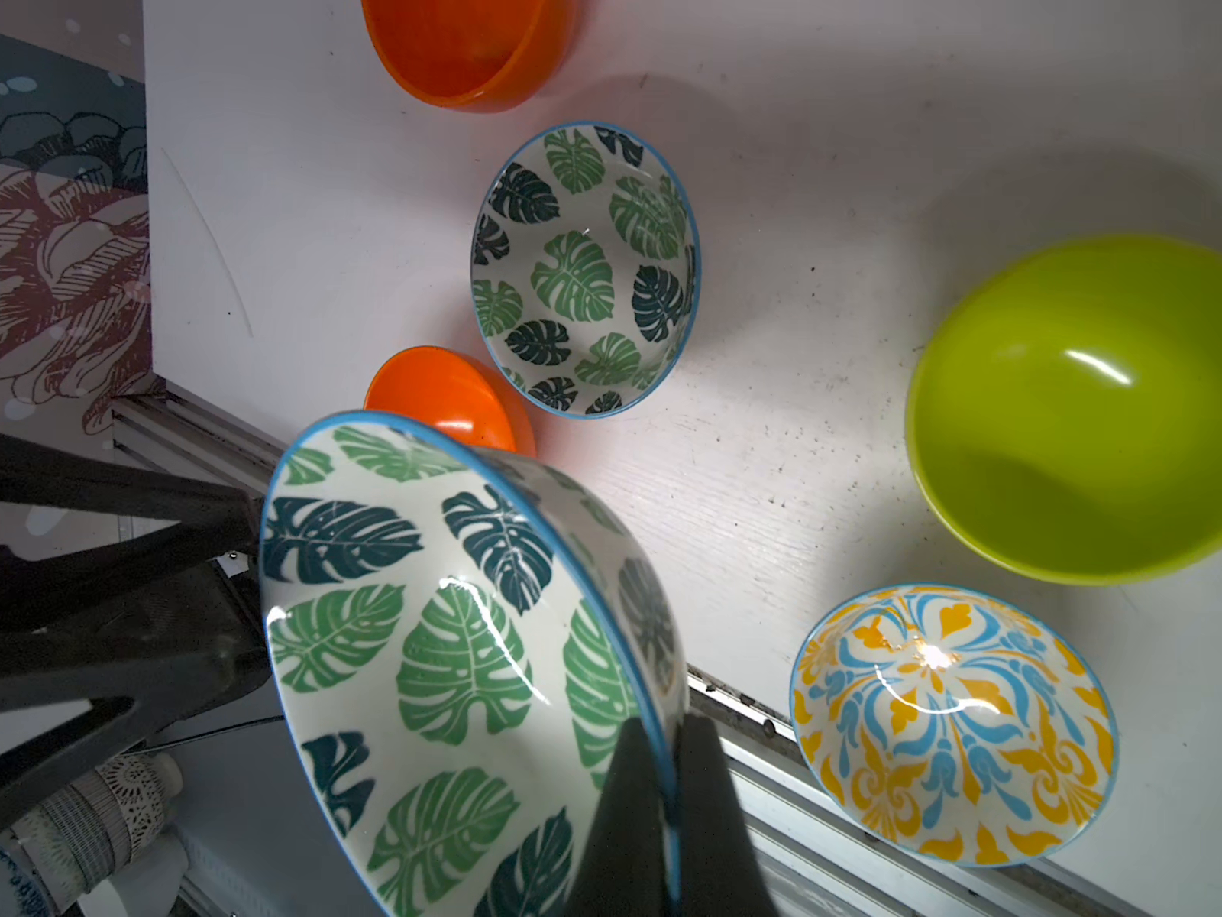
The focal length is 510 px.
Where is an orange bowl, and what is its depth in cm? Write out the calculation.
Position in the image: (467, 55)
Endpoints: (378, 55), (564, 55)
Size in pixels = 564 - 378 = 186 px
Physical size ~ 8.8 cm
Depth = focal length * physical size / size in pixels = 510 * 8.8 / 186 = 24.1 cm
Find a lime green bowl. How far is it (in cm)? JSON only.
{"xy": [1114, 393], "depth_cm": 20.4}
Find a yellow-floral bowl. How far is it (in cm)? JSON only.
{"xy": [951, 711], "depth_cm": 26.0}
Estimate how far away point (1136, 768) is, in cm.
23.8
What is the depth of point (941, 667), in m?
0.258
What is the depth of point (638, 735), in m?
0.087
